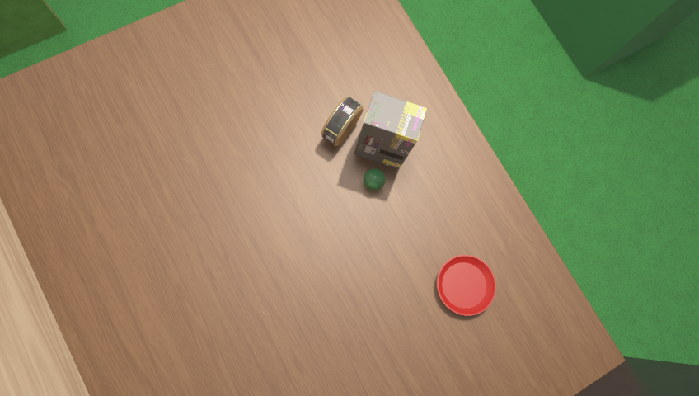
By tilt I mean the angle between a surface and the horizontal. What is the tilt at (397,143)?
approximately 90 deg
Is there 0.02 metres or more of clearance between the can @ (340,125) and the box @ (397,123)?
no
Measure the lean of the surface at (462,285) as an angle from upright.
approximately 90 deg
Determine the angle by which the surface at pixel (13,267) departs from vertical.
approximately 0 deg
